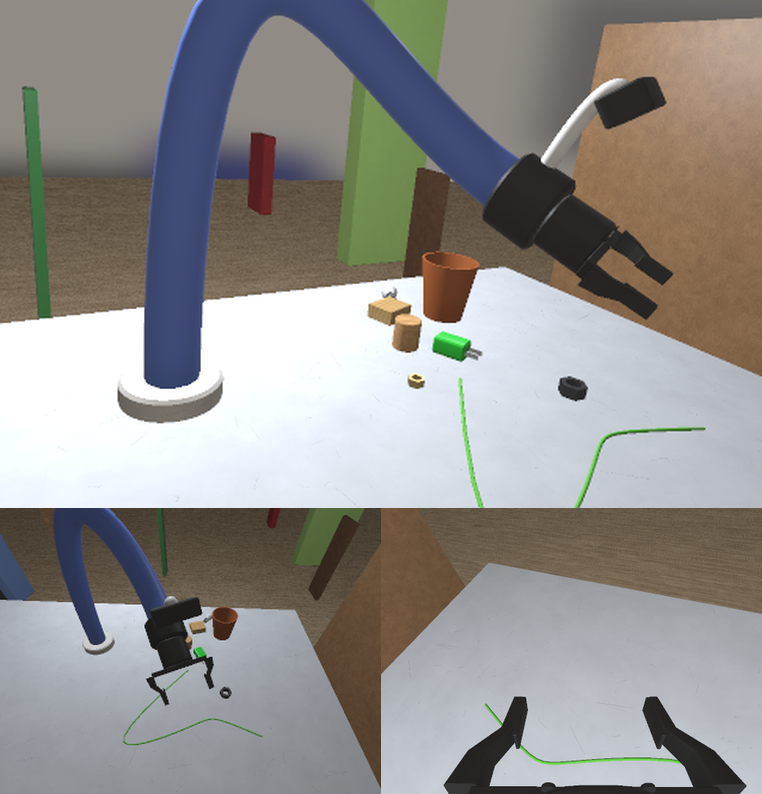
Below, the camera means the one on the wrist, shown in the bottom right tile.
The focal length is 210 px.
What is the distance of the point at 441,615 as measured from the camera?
1.390 feet

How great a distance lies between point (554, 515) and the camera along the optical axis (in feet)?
6.388

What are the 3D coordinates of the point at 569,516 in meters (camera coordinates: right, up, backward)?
(-0.019, 1.218, -1.904)

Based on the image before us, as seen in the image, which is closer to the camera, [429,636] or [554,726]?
[554,726]

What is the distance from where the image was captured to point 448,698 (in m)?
0.318

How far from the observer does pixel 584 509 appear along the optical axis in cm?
195.2

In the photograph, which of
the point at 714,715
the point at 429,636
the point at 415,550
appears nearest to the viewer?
the point at 714,715

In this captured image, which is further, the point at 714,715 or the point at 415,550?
the point at 415,550

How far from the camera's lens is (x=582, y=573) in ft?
4.710

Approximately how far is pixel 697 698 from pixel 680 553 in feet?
4.961

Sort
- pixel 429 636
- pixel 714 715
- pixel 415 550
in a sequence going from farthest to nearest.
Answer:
pixel 415 550 → pixel 429 636 → pixel 714 715

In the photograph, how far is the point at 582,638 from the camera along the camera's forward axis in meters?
0.362

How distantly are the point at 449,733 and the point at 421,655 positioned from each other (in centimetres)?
16.7

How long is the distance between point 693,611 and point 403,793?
505 mm

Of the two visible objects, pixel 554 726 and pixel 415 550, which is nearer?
pixel 554 726

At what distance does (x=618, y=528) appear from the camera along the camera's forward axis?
5.643 ft

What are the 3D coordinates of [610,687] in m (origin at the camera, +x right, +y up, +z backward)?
(0.058, -0.054, -0.307)

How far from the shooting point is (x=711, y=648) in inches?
12.99

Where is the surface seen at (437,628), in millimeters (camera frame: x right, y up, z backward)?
(-262, 45, -405)

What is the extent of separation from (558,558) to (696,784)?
1.651 meters

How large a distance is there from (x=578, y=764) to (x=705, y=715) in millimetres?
178

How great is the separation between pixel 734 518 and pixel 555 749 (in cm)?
222.0

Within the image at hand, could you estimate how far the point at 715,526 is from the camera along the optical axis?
5.299ft
